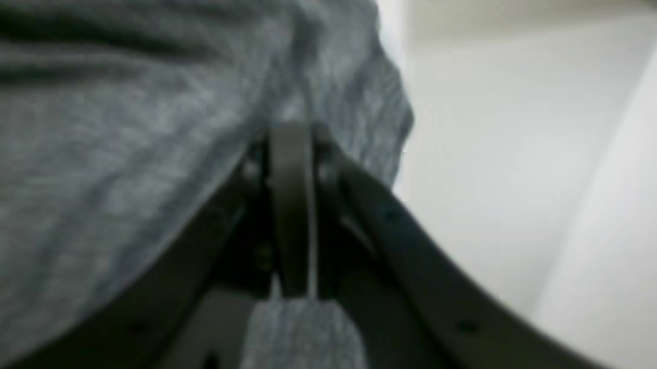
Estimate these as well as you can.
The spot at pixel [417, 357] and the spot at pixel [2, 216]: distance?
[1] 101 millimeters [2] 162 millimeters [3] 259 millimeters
[2]
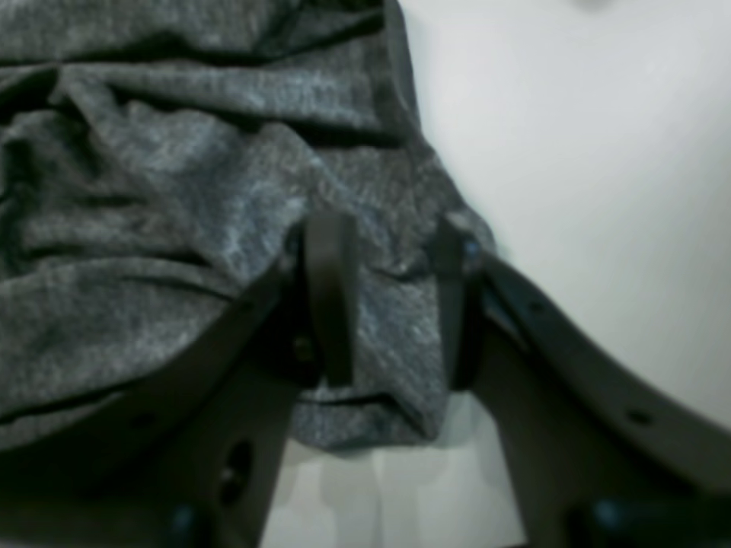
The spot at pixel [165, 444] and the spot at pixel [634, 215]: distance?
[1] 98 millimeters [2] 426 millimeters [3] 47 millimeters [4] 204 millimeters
[4]
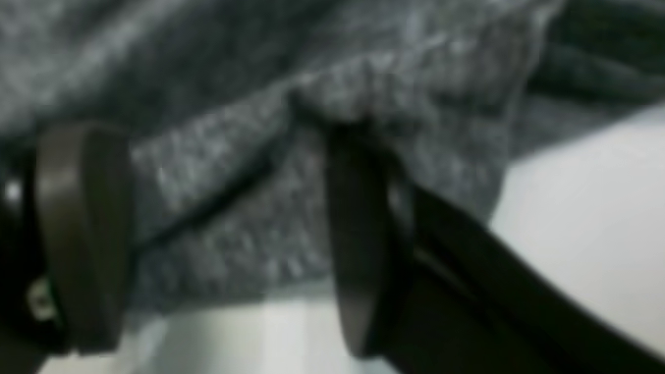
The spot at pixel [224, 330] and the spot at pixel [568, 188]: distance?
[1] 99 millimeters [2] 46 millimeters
[1]
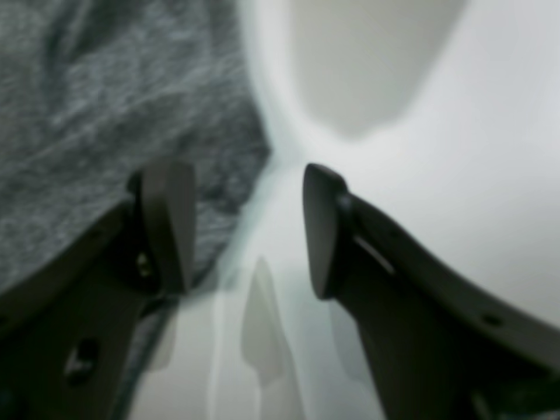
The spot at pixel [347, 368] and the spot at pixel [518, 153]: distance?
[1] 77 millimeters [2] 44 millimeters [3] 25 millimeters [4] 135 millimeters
[4]
